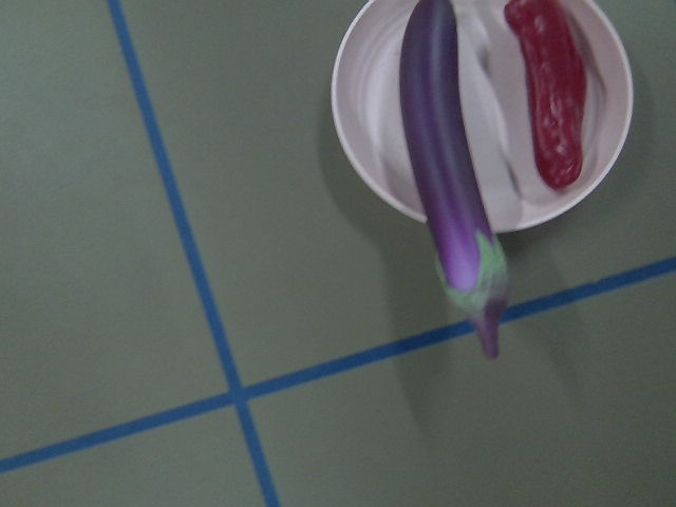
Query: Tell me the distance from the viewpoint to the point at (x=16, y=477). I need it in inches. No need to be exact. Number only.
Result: 15
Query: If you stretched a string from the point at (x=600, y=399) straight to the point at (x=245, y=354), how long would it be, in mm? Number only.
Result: 254
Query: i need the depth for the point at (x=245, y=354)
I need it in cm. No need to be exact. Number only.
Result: 36
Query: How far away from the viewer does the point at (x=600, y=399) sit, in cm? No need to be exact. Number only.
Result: 34
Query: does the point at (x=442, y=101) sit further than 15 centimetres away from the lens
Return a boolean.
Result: true
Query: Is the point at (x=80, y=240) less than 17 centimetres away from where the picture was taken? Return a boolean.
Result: false
